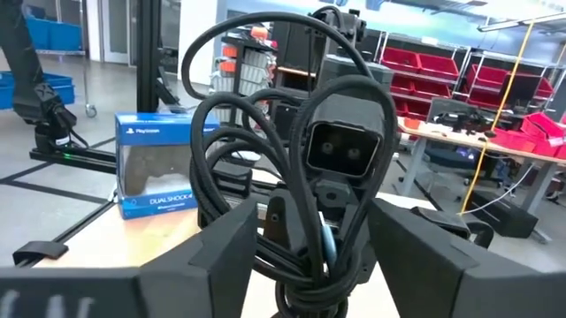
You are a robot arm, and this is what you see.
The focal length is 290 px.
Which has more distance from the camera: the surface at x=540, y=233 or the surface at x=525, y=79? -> the surface at x=525, y=79
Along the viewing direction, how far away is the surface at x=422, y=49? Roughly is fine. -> 381 centimeters
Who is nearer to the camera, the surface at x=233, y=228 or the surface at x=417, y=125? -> the surface at x=233, y=228
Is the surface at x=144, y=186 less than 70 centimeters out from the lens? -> yes
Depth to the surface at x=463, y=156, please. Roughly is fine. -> 301 centimeters
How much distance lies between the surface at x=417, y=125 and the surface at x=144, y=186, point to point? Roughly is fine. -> 233 centimeters
